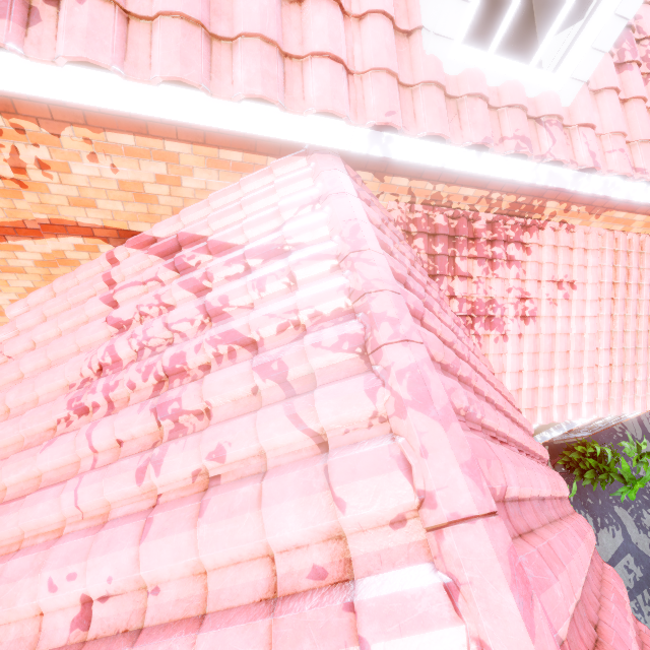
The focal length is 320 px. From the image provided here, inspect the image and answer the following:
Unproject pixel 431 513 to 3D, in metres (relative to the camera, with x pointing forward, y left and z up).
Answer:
(1.38, -0.45, -0.80)

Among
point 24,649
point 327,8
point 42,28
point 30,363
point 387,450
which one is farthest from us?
point 30,363

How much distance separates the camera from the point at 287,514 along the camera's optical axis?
5.19 feet

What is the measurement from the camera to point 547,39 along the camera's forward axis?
312 cm

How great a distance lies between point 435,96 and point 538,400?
461cm

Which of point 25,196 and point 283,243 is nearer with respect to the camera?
point 283,243

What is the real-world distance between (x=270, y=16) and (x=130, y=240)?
102 inches

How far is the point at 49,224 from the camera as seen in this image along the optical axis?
11.8ft

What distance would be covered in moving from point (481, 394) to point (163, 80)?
368 cm

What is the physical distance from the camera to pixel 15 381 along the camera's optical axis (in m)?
3.35

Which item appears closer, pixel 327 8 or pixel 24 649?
pixel 24 649

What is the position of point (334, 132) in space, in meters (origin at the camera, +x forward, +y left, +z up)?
(2.80, -0.08, 1.66)

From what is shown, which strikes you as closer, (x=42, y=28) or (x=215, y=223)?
(x=42, y=28)

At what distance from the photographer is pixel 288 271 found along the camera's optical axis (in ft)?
8.14

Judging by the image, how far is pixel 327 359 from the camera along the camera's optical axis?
6.51 feet

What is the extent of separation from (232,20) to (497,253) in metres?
4.14

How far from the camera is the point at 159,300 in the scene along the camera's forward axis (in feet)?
9.65

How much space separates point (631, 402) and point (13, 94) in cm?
917

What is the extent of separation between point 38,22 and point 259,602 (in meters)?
3.64

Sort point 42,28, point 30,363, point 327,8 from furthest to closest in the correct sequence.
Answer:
point 30,363, point 327,8, point 42,28

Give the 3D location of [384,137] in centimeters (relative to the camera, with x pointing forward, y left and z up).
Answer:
(292, -53, 168)

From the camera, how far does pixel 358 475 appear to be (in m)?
1.55

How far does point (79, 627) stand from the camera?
1788 millimetres
